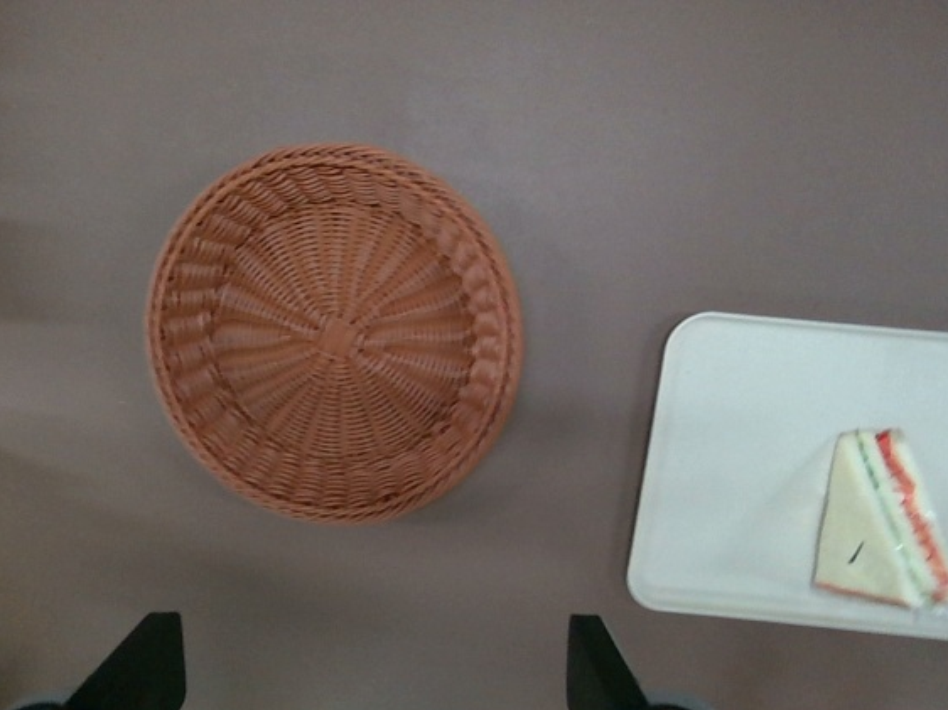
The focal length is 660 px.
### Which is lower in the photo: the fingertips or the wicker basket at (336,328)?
the fingertips

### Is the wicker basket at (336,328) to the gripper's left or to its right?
left

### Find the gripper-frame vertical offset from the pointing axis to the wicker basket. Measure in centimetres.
up by 5.9

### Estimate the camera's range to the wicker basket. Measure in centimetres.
54.0

